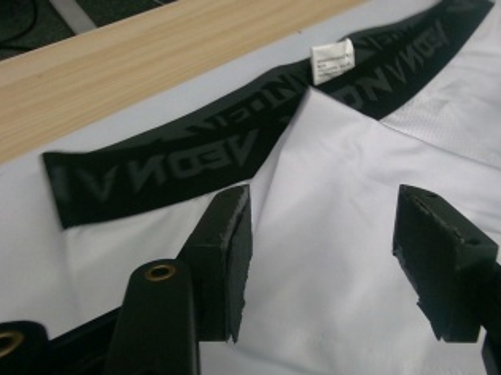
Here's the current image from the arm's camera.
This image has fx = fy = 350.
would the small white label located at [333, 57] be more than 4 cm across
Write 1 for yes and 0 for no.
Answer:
0
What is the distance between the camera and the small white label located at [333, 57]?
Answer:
20.8 cm from the camera.
